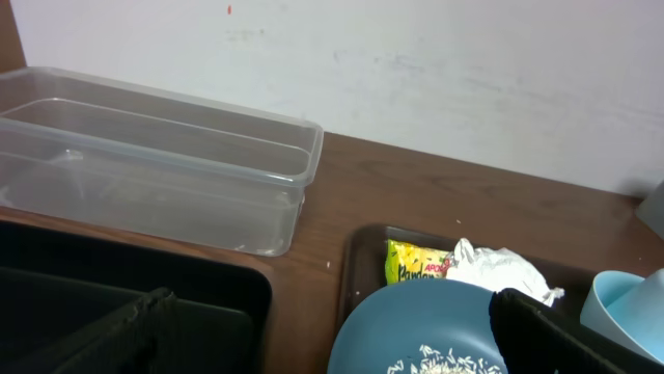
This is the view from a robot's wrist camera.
To have my jaws aim straight at the dark blue plate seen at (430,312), which way in my camera view: up or down? Answer in JSON.
Answer:
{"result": "down"}
does the black tray seen at (73,275) fall within 20 inches of gripper tips
Answer in JSON.
Answer:
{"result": true}
On which side, left or right, of the fingers is the dark blue plate? Answer in JSON.
Answer:
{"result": "right"}
What is the projected distance from the fingertips to the dark blue plate along the approach direction? (Unit: inches) Answer in JSON.
Answer:
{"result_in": 5.4}
